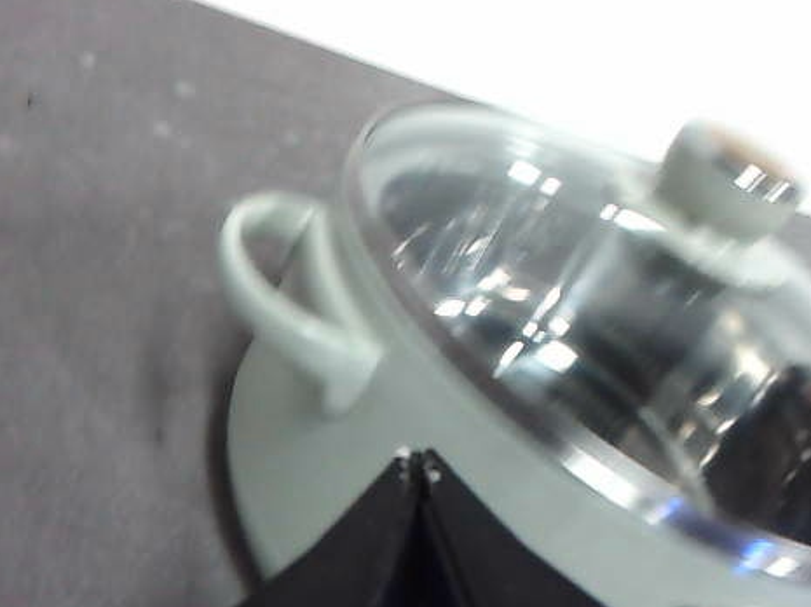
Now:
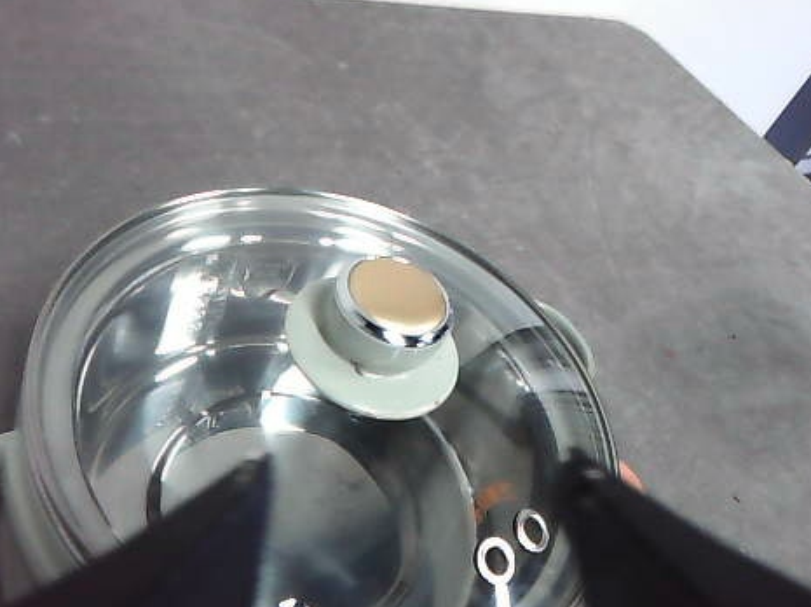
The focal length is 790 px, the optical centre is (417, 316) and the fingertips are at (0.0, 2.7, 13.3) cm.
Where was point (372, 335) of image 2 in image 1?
[722, 175]
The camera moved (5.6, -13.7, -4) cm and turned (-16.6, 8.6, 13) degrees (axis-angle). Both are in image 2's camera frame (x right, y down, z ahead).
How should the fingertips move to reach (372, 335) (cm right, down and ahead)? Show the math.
Match in image 1: (722, 175)
Lens distortion: small
Corrected for the turn = (722, 175) rotated by (16.6, -8.6, -13) degrees = (550, -127)
Parallax in y = -127 − 335 = -462 px
Pixels from centre = -127 − 316 = -443 px
Depth = (focal length × move down − pixels from centre × move ahead) ÷ parallax = (790 × (-13.7) − (-443) × (-4)) ÷ (-462) = (-10823 − 1772) ÷ (-462) = -12595 ÷ (-462) = 27.3 cm
Right of the camera = (x − centre x) × depth ÷ focal length = (372 − 417) × 27.3 ÷ 790 = -1.6 cm
Down from the camera = (y − centre y) × depth ÷ focal length = (335 − 316) × 27.3 ÷ 790 = 0.7 cm
Offset = (right, down, depth) − fingertips = (-1.6, 0.7, 27.3) − (0.0, 2.7, 13.3) = (-1.6, -2.0, 14.0) cm
Would closing now pinch that exact spot? no
